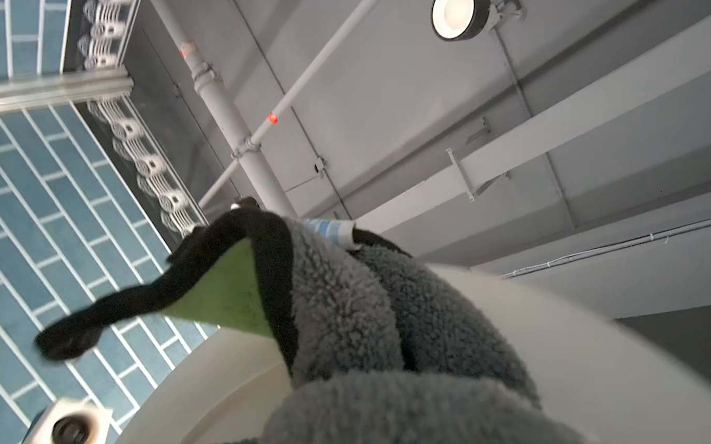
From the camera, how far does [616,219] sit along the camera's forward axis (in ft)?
5.772

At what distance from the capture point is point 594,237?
171.9cm

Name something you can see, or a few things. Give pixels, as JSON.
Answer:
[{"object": "grey cloth", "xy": [351, 428]}]

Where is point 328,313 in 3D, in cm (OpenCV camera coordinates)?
(-0.5, 1.8, 6.9)

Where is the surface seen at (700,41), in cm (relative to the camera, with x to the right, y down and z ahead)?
(110.5, -53.0, 122.7)

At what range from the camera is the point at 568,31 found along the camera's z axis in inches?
65.75

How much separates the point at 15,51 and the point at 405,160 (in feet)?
6.091

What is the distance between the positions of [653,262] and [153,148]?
1897 millimetres

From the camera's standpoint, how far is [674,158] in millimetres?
1595

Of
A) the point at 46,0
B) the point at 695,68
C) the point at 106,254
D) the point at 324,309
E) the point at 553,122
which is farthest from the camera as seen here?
the point at 553,122

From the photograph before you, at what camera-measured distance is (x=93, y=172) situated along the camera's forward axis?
686mm

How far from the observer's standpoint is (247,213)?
8.6 cm

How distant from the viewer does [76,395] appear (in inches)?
21.54

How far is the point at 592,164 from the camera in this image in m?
1.757

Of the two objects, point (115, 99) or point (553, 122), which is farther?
point (553, 122)

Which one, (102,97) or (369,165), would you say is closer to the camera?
(102,97)

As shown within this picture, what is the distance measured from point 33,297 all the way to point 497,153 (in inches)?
66.04

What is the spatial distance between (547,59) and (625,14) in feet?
0.948
